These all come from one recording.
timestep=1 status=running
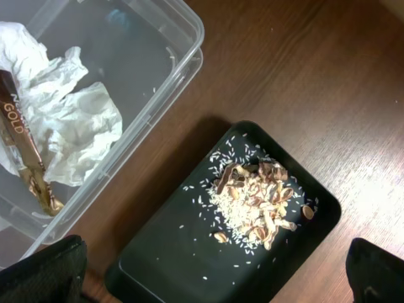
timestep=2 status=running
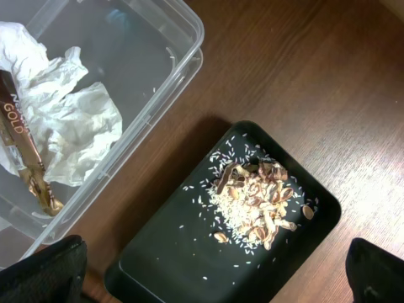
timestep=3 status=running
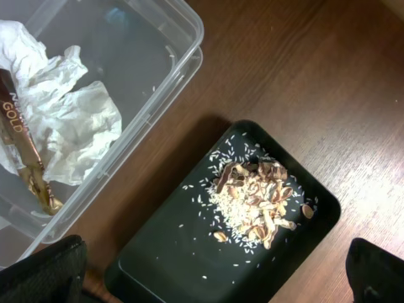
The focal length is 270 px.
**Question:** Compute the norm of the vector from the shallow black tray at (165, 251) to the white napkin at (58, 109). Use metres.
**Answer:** 0.226

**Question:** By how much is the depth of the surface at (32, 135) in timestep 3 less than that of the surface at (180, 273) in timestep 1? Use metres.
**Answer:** 0.050

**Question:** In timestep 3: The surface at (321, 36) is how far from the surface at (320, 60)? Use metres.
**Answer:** 0.034

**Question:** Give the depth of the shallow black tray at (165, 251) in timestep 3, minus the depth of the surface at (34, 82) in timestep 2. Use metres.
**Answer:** 0.054

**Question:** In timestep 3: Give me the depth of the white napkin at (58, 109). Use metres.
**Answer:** 0.331

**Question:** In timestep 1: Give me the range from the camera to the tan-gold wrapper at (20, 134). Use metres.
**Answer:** 0.302

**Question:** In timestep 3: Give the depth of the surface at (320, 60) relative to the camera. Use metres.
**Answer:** 0.373

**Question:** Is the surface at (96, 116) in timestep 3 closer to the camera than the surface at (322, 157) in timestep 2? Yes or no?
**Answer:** Yes

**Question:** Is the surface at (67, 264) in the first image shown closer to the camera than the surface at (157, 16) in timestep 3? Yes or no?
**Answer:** Yes

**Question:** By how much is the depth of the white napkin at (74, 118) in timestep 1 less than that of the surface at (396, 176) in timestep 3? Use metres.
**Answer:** 0.056

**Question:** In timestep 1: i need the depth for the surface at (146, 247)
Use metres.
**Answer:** 0.369

